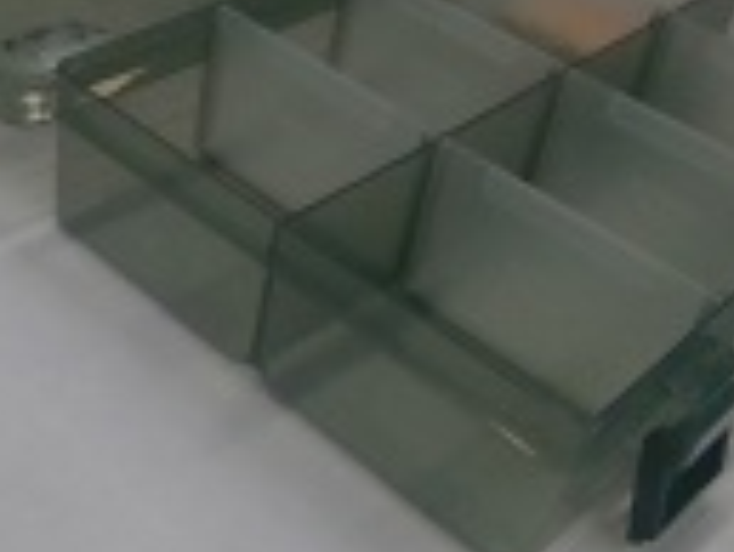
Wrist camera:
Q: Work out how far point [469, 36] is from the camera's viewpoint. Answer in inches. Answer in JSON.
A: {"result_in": 11.8}
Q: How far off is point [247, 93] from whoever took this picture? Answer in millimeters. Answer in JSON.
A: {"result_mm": 282}
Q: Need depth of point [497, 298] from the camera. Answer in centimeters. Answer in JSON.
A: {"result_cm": 25.8}
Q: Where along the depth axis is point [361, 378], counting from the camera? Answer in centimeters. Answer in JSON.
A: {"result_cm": 22.6}
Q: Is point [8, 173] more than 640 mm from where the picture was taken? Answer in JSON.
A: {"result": false}
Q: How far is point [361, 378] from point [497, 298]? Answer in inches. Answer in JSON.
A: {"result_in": 1.8}
